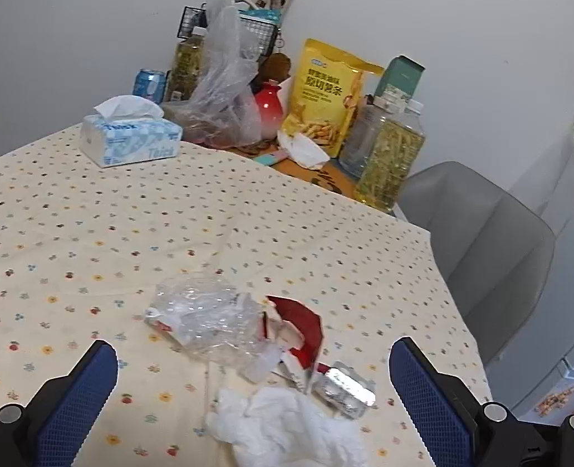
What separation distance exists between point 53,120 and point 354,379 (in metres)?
1.305

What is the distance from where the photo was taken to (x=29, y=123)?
101.1cm

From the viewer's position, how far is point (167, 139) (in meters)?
0.487

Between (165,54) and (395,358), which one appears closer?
(395,358)

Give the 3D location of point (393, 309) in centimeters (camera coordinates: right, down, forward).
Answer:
(12.7, 8.7, 38.2)

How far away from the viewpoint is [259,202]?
1.625ft

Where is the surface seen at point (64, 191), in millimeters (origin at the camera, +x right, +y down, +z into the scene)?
(-261, -53, 341)

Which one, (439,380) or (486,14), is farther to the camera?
(486,14)

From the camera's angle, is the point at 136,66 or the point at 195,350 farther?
the point at 136,66

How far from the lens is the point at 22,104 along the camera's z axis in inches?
38.51

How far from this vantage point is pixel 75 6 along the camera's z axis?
0.824m

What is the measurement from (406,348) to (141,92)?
26.53 inches

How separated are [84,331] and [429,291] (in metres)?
0.428

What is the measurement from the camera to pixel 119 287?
0.845 feet

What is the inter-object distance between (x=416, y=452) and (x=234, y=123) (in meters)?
0.617

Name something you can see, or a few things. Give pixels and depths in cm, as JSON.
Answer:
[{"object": "tissue box", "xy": [129, 138], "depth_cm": 42.8}, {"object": "yellow snack bag", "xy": [324, 96], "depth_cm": 77.7}, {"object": "crumpled white tissue", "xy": [297, 458], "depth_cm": 16.3}, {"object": "oil bottle", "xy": [386, 152], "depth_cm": 61.5}, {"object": "dotted tablecloth", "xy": [1, 252], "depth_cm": 22.6}, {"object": "plastic bag", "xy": [219, 85], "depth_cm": 62.9}]

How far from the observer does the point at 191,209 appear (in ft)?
1.343

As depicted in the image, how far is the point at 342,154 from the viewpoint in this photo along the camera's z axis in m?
0.869
